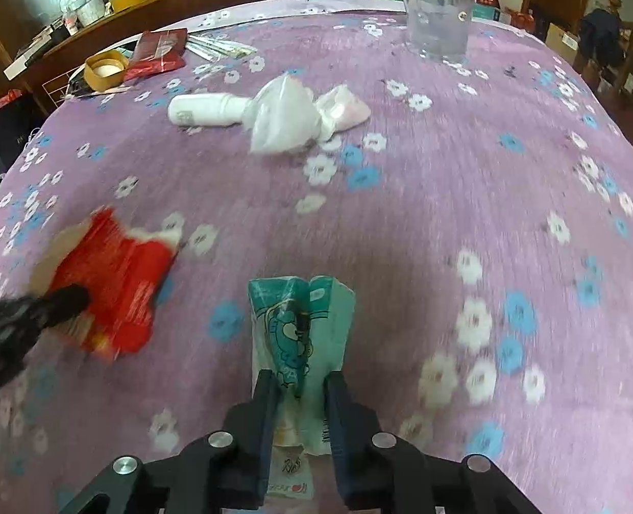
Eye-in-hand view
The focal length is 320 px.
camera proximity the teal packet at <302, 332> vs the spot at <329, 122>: The teal packet at <302, 332>
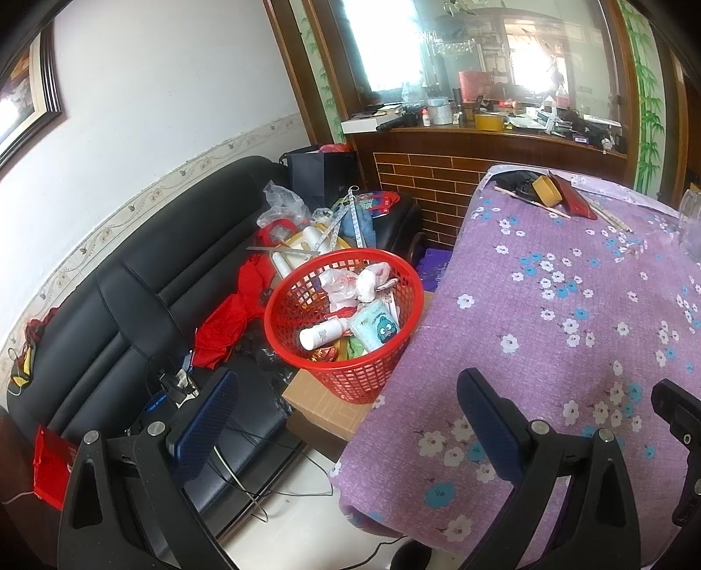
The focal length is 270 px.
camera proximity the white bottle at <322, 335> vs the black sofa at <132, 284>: The white bottle
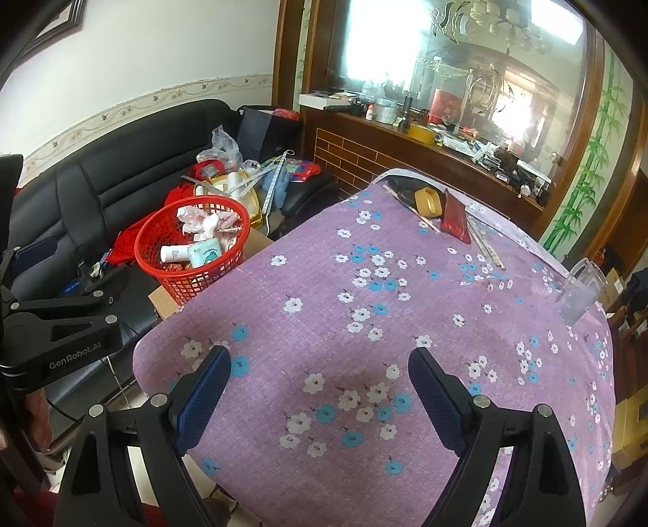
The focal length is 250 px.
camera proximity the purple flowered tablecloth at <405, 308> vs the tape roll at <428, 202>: The purple flowered tablecloth
